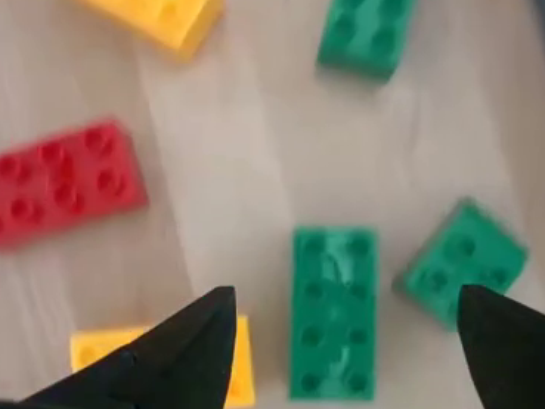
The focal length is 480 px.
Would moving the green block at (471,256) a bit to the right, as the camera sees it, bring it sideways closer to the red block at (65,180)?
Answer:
no
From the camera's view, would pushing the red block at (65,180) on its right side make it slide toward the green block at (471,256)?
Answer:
no
